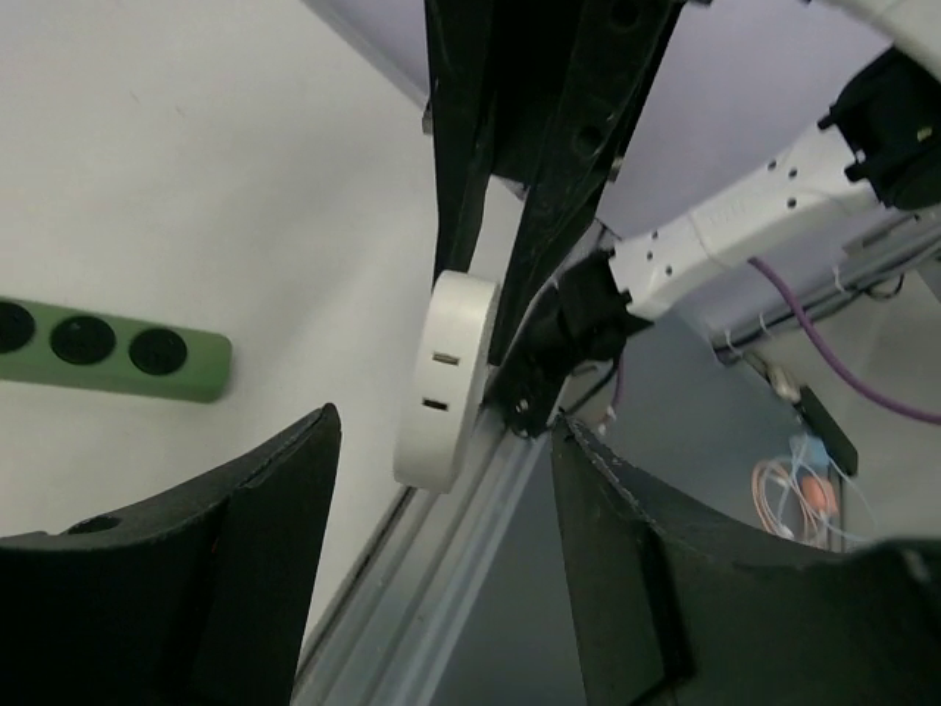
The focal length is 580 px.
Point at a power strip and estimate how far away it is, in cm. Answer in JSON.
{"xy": [61, 346], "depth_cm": 36.7}
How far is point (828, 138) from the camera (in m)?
0.394
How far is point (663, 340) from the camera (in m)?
0.785
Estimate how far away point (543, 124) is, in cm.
17.2
